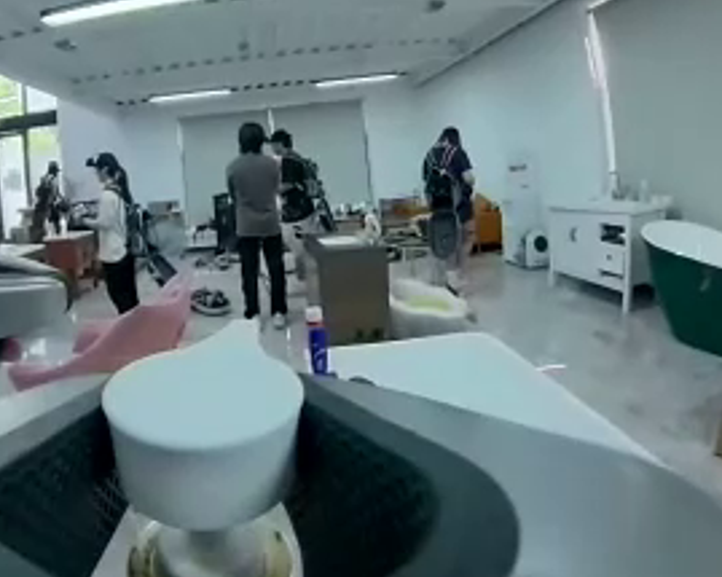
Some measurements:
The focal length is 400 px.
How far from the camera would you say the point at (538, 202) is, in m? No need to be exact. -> ~4.83 m.
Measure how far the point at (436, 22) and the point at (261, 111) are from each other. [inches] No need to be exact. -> ~98 in.
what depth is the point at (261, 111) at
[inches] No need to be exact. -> ~194 in.
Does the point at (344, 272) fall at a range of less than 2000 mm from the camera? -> No.
